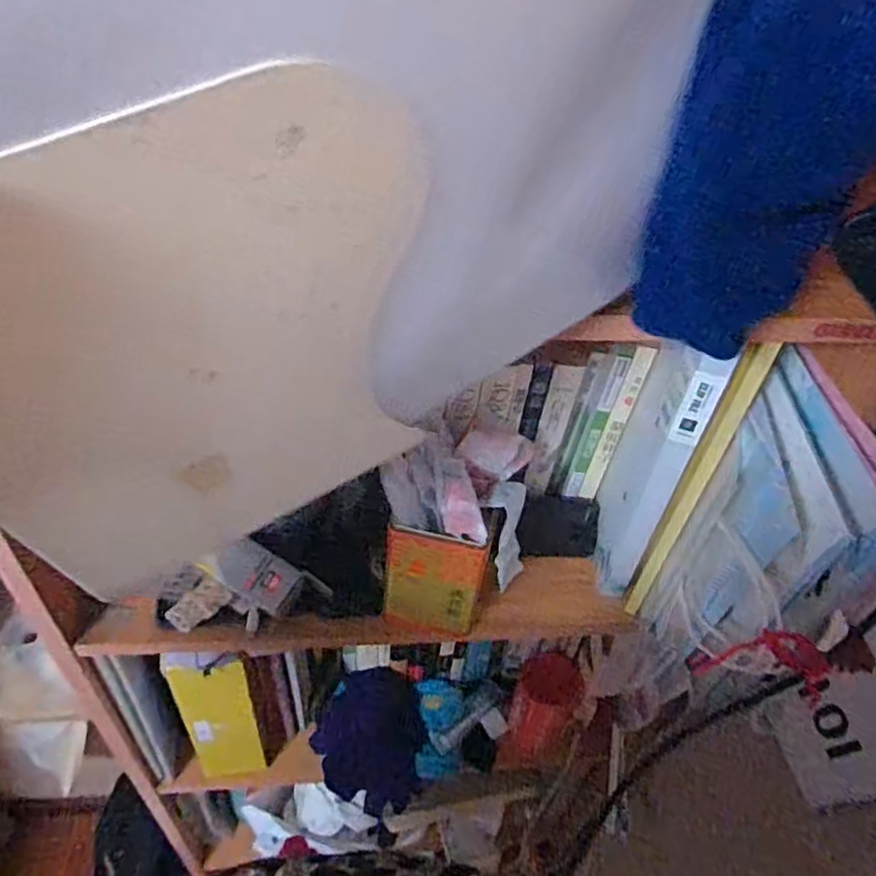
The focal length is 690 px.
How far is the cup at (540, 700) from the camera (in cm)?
86.8
